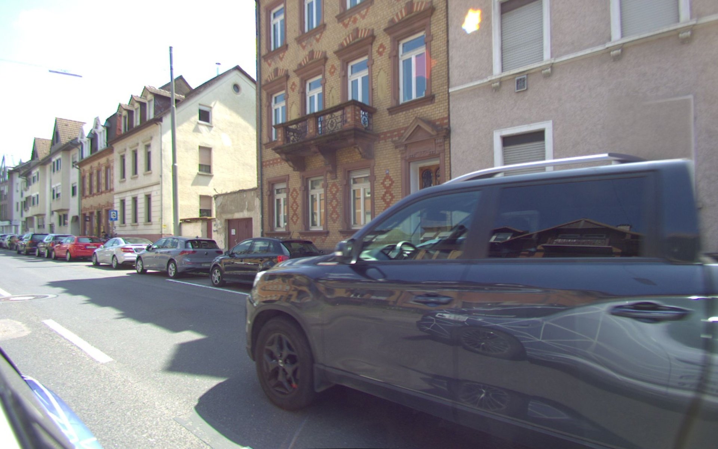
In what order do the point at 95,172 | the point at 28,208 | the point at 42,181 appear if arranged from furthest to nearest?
the point at 28,208, the point at 42,181, the point at 95,172

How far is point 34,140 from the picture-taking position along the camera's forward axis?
152 feet

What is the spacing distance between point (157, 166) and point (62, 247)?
6.79 m

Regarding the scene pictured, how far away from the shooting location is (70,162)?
37.6 metres

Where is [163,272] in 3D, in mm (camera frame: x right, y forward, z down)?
(-6593, 12973, 1676)

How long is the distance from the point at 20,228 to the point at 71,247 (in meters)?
48.0

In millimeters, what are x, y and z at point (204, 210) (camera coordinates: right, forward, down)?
(-10075, 25199, -858)

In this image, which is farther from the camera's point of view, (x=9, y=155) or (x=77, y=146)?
(x=9, y=155)

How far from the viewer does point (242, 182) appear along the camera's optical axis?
1075 inches

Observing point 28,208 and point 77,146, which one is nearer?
point 77,146

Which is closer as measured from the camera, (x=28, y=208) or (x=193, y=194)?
(x=193, y=194)

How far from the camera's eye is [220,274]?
34.9 feet

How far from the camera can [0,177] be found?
5977 centimetres

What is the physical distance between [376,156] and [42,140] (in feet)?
176

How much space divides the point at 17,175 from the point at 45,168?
56.5 feet

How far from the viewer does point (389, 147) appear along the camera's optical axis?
454 inches

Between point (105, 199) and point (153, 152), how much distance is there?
394 inches

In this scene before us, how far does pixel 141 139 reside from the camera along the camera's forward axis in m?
25.1

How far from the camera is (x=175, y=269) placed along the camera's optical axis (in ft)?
41.4

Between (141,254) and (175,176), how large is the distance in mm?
7734

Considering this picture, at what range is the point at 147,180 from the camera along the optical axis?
24.4 meters

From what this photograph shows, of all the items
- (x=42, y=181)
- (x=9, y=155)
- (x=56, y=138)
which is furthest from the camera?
(x=9, y=155)

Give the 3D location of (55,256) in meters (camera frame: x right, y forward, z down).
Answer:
(-17.40, 21.81, 1.87)
